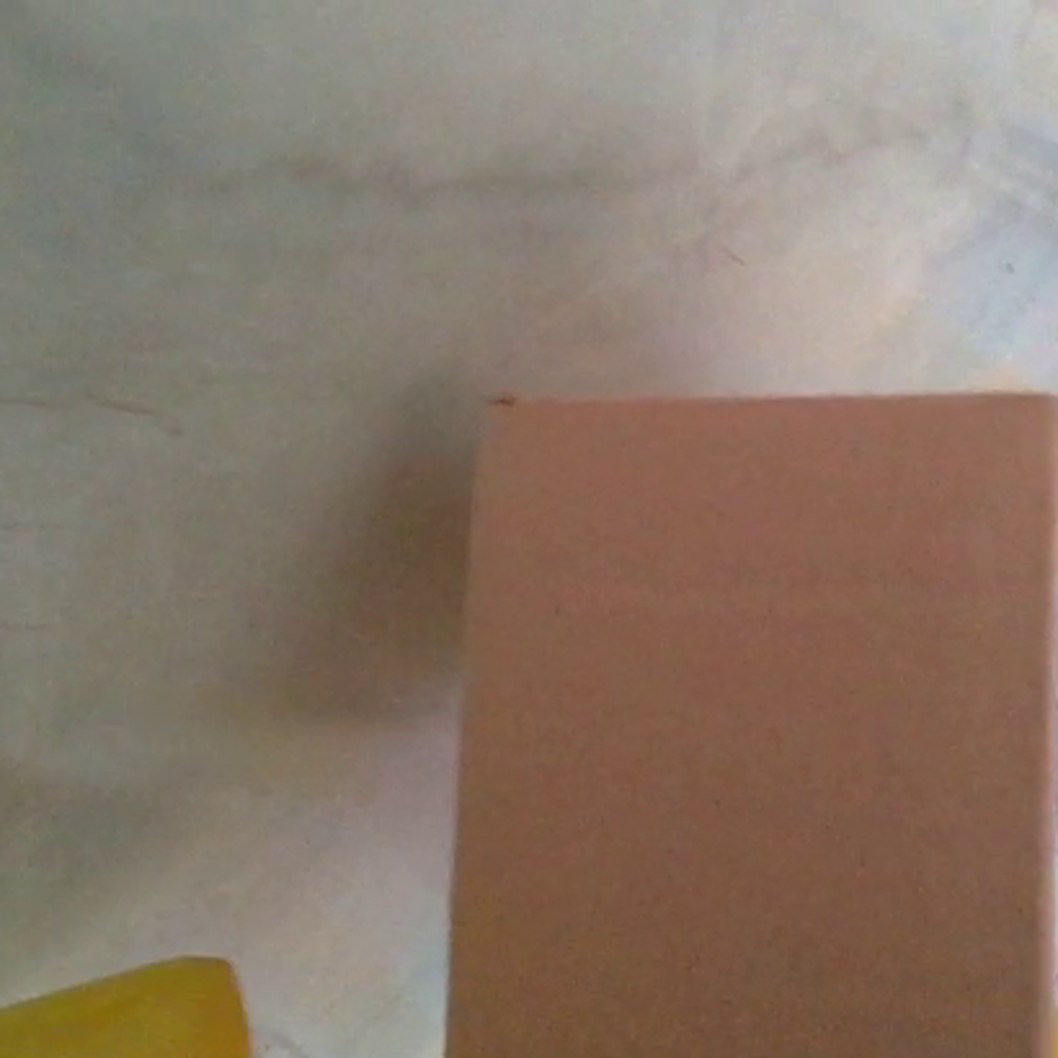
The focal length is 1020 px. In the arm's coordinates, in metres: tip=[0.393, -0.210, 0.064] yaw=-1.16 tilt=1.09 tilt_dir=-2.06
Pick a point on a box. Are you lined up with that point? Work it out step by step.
Box: at (752, 827)
Spot straight below the gripper: (318, 713)
Offset right in the image ≈ 0.014 m
Offset up in the image ≈ 0.025 m (as if seen from straight overhead; perspective puts the point's pixel below the landing spot)
Image right, in the arm's axes = (cos(yaw), sin(yaw)) = (cos(-1.16), sin(-1.16)) = (0.399, -0.917)
Image up, in the arm's axes = (-sin(yaw), cos(yaw)) = (0.917, 0.399)
Move = offset right * image right + offset up * image up = 0.014 * (0.399, -0.917) + 0.025 * (0.917, 0.399) = (0.029, -0.003) m
Target = tip + move = (0.393, -0.210) + (0.029, -0.003) = (0.422, -0.213) m
Length of the move = sqrt(0.029^2 + (-0.003)^2) = 0.029 m
Lined up (within 0.02 m)? 0.029 >= 0.02, so no
